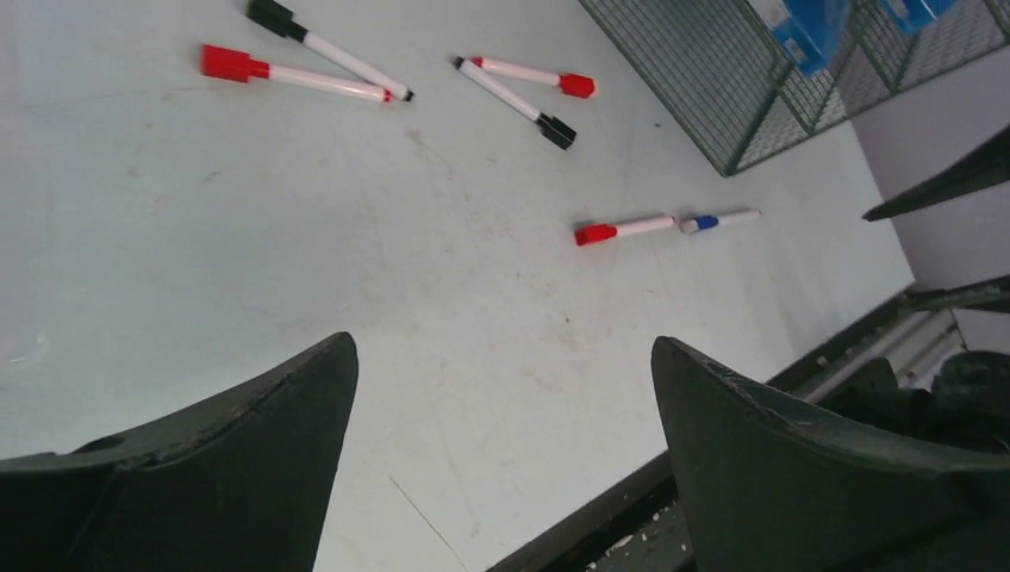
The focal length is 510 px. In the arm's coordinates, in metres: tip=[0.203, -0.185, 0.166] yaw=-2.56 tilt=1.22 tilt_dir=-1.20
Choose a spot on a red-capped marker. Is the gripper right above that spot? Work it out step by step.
Red-capped marker: at (225, 64)
Where the gripper would land: (362, 391)
Gap right in the picture ≈ -0.092 m
Gap up in the picture ≈ 0.172 m
Picture right, in the arm's axes = (cos(yaw), sin(yaw)) = (cos(-2.56), sin(-2.56)) = (-0.836, -0.549)
Picture up, in the arm's axes = (-sin(yaw), cos(yaw)) = (0.549, -0.836)
Move = gap right × picture right + gap up × picture up = -0.092 × (-0.836, -0.549) + 0.172 × (0.549, -0.836) = (0.171, -0.093) m
New position = tip + move = (0.203, -0.185) + (0.171, -0.093) = (0.374, -0.278) m
Distance to move = √(0.171² + (-0.093)²) = 0.195 m
Lined up (within 0.02 m)? 0.195 ≥ 0.02, so no
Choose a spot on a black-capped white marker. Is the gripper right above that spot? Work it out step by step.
Black-capped white marker: at (552, 125)
Where the gripper would land: (362, 391)
Gap right in the picture ≈ 0.121 m
Gap up in the picture ≈ 0.199 m
Picture right, in the arm's axes = (cos(yaw), sin(yaw)) = (cos(-2.56), sin(-2.56)) = (-0.836, -0.549)
Picture up, in the arm's axes = (-sin(yaw), cos(yaw)) = (0.549, -0.836)
Move = gap right × picture right + gap up × picture up = 0.121 × (-0.836, -0.549) + 0.199 × (0.549, -0.836) = (0.008, -0.233) m
New position = tip + move = (0.203, -0.185) + (0.008, -0.233) = (0.211, -0.418) m
Distance to move = √(0.008² + (-0.233)²) = 0.233 m
Lined up (within 0.02 m)? 0.233 ≥ 0.02, so no
